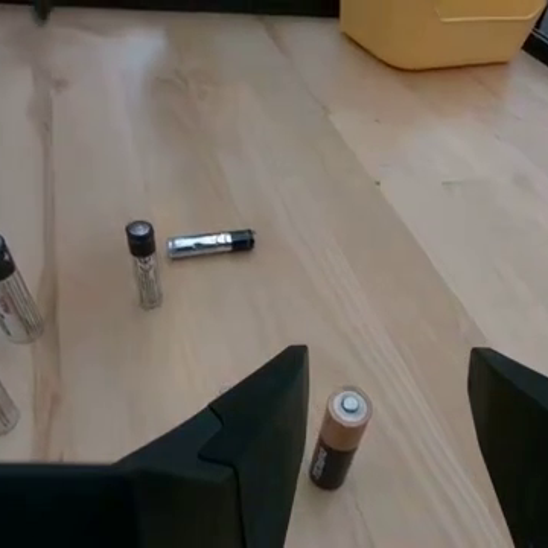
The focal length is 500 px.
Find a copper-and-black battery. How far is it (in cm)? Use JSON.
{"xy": [347, 416], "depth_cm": 14.7}
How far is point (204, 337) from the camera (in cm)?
21.7
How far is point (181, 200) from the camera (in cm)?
28.0
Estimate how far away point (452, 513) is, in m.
0.181
